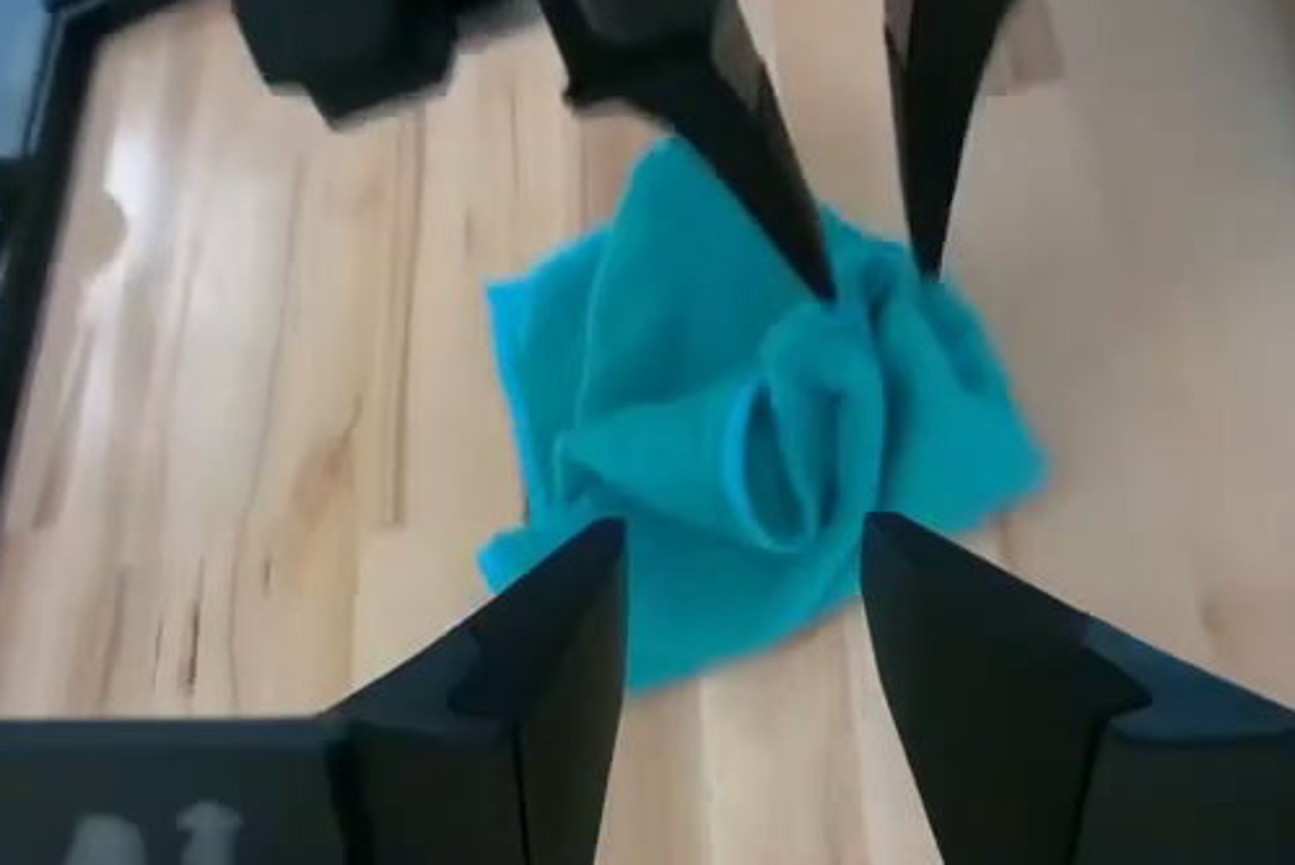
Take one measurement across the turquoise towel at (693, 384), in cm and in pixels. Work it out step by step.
Real size ≈ 13.5 cm
Edges: (604, 230), (826, 612)
Apparent size = √((826 - 604)² + (612 - 230)²) = 442 px
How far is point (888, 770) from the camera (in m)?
0.219
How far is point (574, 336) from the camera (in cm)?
28.7
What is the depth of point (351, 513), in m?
0.315
